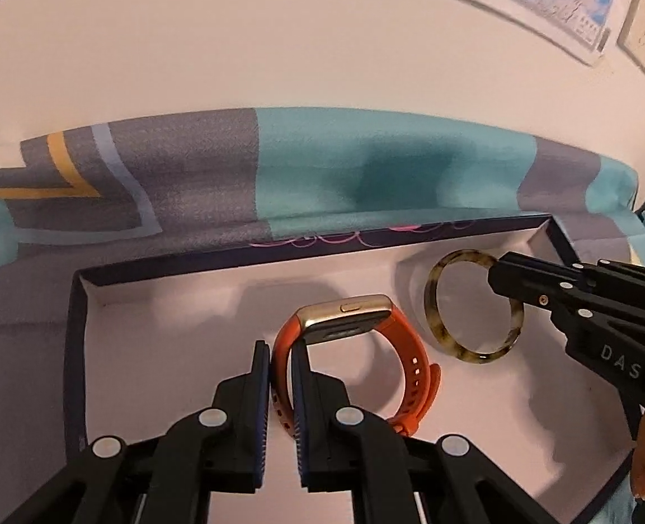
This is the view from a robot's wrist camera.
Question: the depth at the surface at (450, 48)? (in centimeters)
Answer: Somewhere near 18.3 centimeters.

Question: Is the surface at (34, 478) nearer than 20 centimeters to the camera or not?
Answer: yep

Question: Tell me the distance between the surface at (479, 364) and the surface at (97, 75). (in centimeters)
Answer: Somewhere around 25.5 centimeters.

